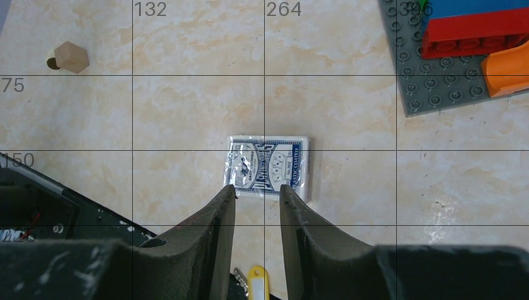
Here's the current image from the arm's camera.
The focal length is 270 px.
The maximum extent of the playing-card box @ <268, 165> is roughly 9 cm.
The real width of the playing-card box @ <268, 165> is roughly 6 cm.
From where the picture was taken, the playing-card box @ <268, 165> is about 27 cm away.
